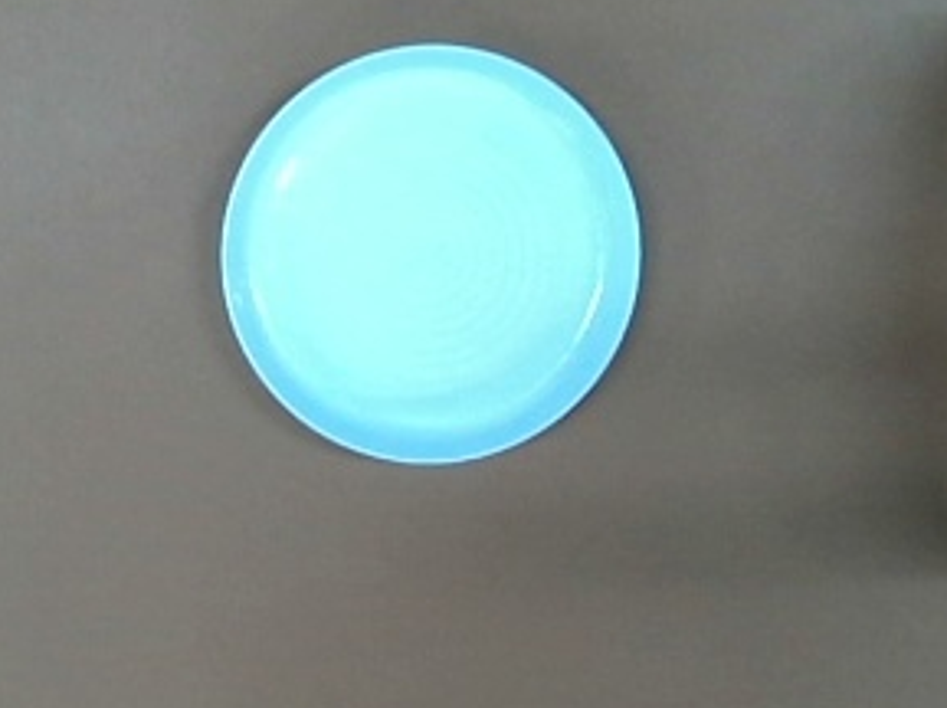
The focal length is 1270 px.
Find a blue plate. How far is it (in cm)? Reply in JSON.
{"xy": [430, 227], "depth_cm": 57.4}
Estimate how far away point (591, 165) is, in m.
0.56
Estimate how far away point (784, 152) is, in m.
0.57
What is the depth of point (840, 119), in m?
0.57
